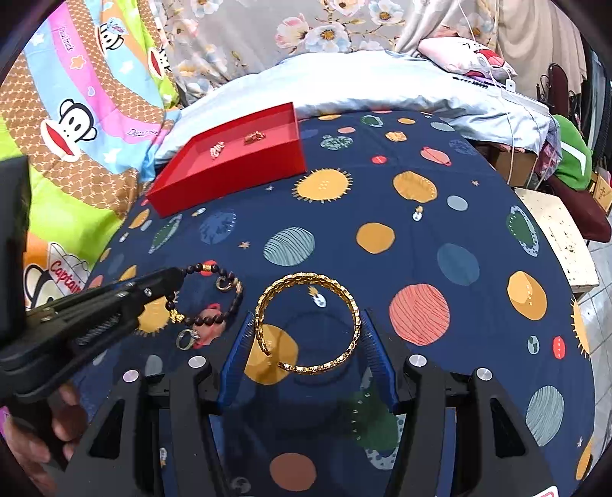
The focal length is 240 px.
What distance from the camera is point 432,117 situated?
37.0 centimetres

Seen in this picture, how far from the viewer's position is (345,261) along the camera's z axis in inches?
7.78

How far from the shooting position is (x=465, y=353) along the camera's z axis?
0.126 m

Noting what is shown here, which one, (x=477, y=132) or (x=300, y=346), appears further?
(x=477, y=132)

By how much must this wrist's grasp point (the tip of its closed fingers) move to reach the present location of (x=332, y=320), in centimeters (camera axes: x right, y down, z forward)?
(1.7, 0.9, 3.8)

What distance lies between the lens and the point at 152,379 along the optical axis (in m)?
0.066

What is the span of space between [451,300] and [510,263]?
78 mm

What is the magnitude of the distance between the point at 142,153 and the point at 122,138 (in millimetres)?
159

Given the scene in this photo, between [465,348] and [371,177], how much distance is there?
0.210m

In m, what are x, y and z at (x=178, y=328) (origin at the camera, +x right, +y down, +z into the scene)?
(-0.121, 0.067, 0.191)

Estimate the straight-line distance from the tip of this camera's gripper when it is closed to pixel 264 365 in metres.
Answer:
0.059

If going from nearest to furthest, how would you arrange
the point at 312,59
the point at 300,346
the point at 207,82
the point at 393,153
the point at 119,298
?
the point at 119,298 < the point at 300,346 < the point at 393,153 < the point at 312,59 < the point at 207,82

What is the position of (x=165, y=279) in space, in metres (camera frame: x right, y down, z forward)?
(-0.098, 0.015, 0.142)

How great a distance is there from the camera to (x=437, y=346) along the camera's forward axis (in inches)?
5.32

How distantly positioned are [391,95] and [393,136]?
178 millimetres

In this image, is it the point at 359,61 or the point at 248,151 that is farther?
the point at 359,61

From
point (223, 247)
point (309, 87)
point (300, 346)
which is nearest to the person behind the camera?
point (300, 346)

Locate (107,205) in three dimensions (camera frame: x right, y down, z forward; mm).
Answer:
(-431, -111, 367)

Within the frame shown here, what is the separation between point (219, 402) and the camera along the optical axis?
6.2 cm

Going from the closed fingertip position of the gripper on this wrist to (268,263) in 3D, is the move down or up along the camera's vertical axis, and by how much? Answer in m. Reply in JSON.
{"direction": "up", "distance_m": 0.031}

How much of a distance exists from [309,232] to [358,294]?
8.2 cm

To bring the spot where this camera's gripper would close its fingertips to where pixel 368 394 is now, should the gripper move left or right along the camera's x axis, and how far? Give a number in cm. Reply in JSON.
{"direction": "right", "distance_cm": 3.7}

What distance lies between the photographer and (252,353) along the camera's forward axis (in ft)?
0.536

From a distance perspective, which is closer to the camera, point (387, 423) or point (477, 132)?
point (387, 423)

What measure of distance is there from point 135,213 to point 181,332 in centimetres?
33.9

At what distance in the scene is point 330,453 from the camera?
108mm

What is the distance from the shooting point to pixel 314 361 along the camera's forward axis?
0.151 m
